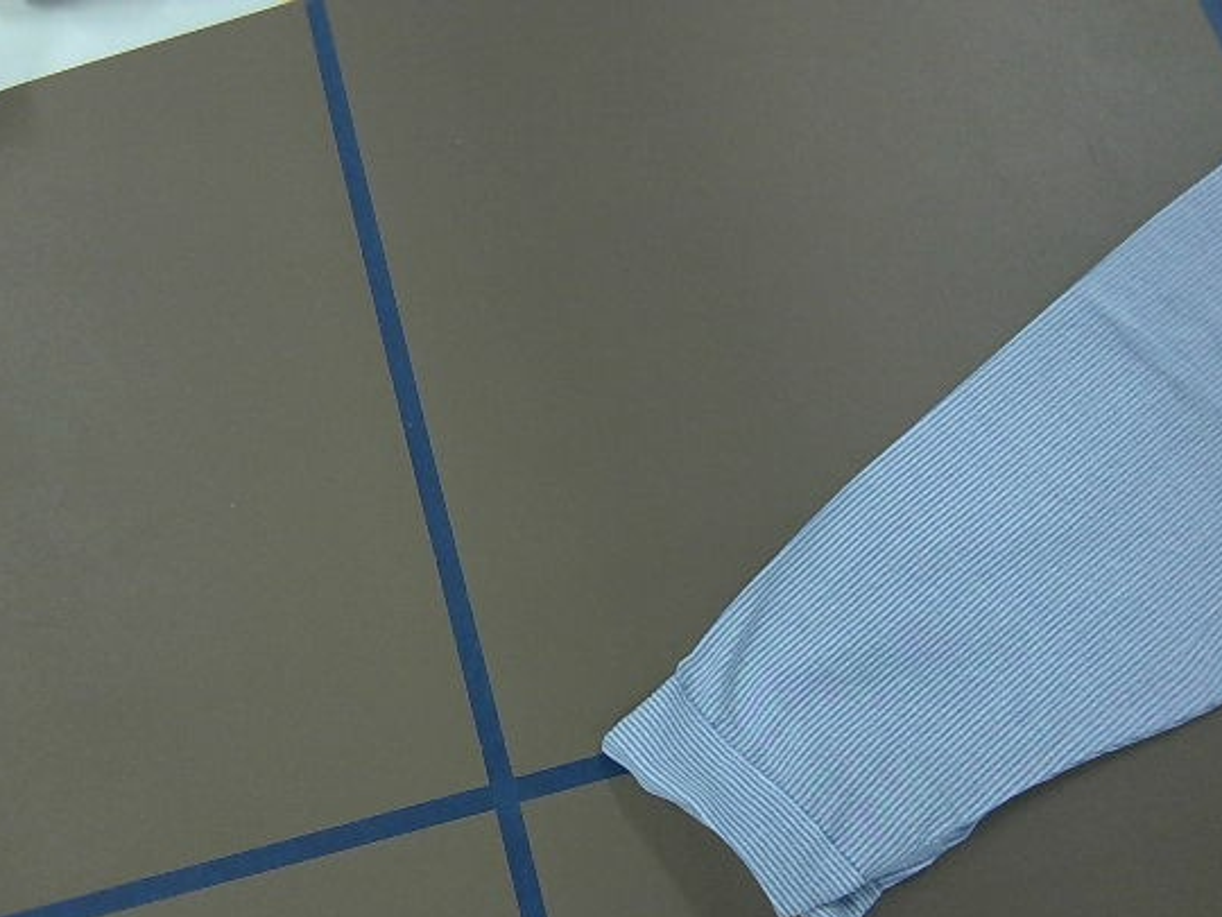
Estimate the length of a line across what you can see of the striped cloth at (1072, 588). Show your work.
Actual span ≈ 15.5 cm
Edge pixels: (923, 418), (1188, 719)
Apparent span = √((1188 - 923)² + (719 - 418)²) = 401 px
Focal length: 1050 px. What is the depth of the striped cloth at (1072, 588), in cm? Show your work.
Distance = focal length × actual span / apparent span = 1050 × 15.5 / 401 = 40.6 cm
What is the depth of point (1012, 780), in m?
0.402
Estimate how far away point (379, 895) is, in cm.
42.0
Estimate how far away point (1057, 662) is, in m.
0.414
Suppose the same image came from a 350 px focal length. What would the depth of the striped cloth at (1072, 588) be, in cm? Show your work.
Distance = focal length × actual span / apparent span = 350 × 15.5 / 401 = 13.5 cm
